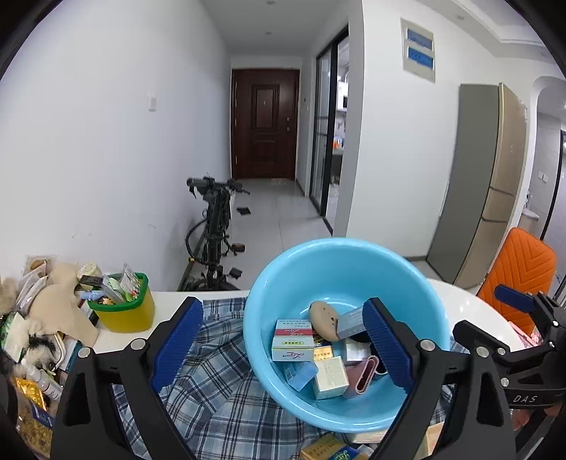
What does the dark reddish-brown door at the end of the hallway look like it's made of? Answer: Wood
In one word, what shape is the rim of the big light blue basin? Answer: Round
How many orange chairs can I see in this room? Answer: One
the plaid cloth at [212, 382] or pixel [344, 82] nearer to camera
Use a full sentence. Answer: Between the plaid cloth at [212, 382] and pixel [344, 82], the one that comes first in depth is the plaid cloth at [212, 382].
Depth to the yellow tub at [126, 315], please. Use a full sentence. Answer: The camera is separated from the yellow tub at [126, 315] by 313 mm.
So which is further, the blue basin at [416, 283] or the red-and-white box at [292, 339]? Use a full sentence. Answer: Ranking the blue basin at [416, 283] and the red-and-white box at [292, 339] by depth, the farther comes out as the blue basin.
